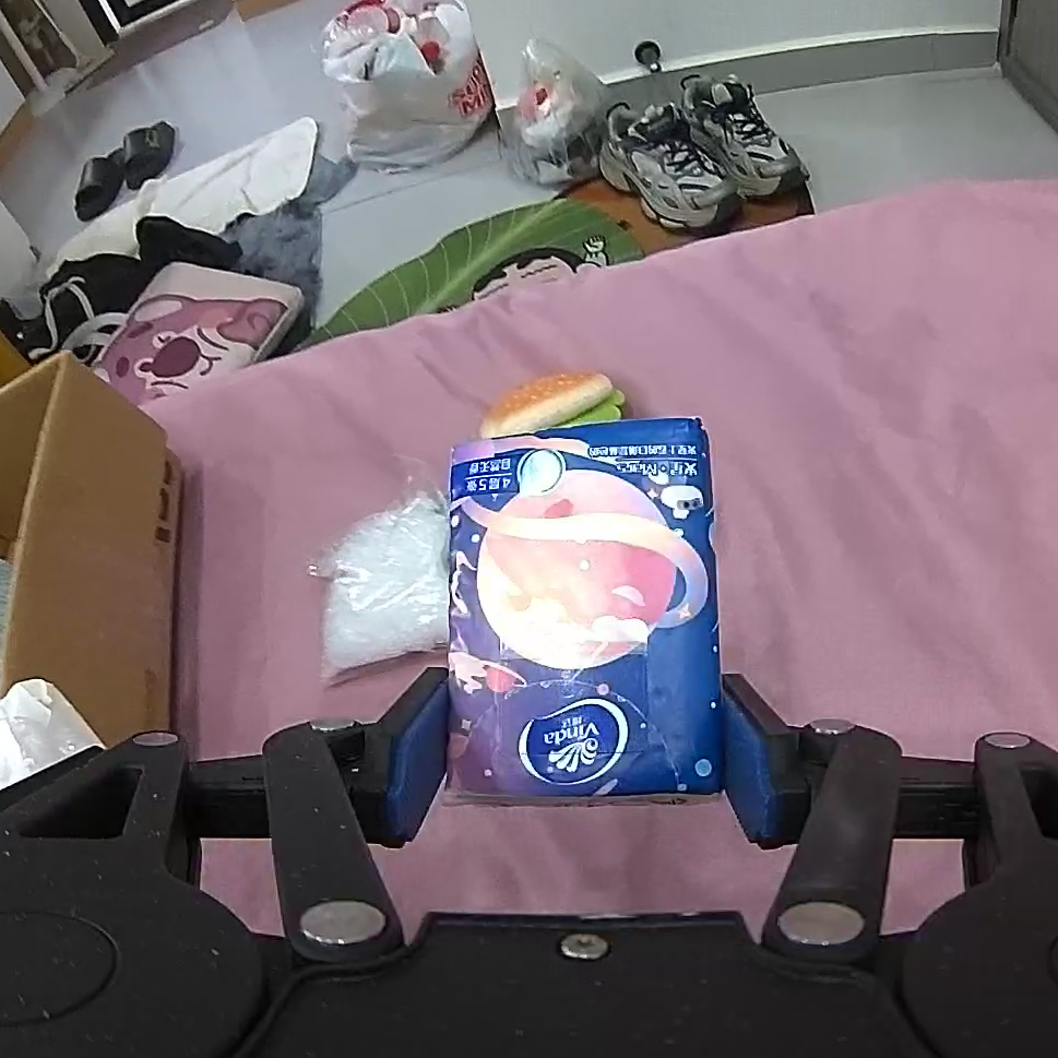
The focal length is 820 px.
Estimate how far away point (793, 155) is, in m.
1.033
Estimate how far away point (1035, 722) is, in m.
0.233
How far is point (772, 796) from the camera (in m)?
0.093
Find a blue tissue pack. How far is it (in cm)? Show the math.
Position in the image: (581, 533)
Edge pixels: (582, 426), (585, 799)
Apparent size = sqrt((585 - 582)^2 + (799 - 426)^2) = 373 px
True size ≈ 6.2 cm
Depth = focal length * true size / apparent size = 820 * 6.2 / 373 = 13.6 cm
